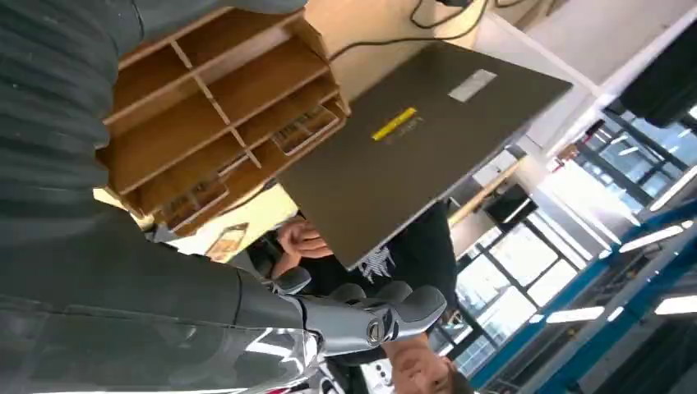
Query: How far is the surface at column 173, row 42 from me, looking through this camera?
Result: Approx. 24.5 cm
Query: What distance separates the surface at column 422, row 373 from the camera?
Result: Approx. 81.9 cm
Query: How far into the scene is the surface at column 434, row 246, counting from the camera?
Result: Approx. 94.1 cm
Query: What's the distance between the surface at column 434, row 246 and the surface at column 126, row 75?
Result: Approx. 81.4 cm
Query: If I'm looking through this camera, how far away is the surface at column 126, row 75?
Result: Approx. 26.2 cm
